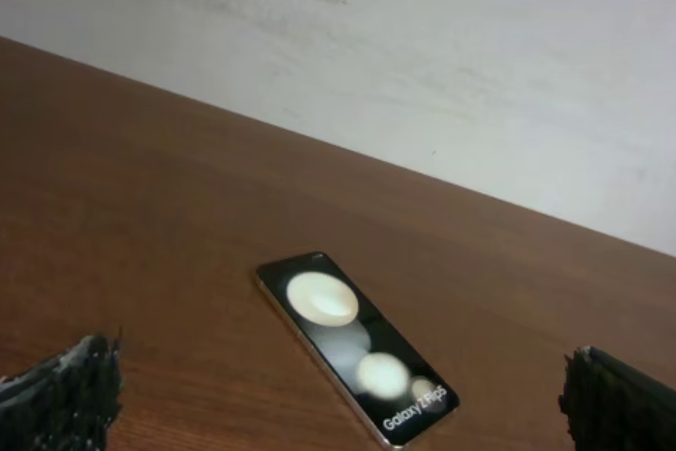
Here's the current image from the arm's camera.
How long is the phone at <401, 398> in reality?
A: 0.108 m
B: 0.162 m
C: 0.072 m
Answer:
B
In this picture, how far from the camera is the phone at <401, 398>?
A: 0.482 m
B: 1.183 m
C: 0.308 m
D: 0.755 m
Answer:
C
